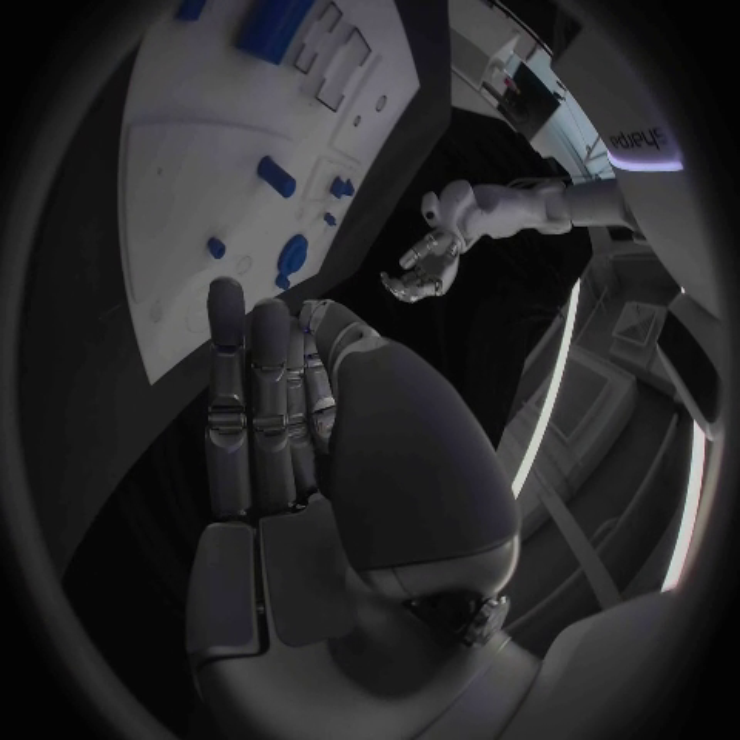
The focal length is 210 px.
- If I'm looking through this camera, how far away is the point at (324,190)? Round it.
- 10 inches.
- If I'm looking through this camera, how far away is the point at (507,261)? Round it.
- 41 inches.
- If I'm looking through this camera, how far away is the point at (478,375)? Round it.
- 40 inches.
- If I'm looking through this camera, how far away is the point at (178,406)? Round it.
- 10 inches.
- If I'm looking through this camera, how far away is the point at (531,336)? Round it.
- 47 inches.
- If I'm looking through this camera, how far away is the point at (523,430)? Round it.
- 92 inches.
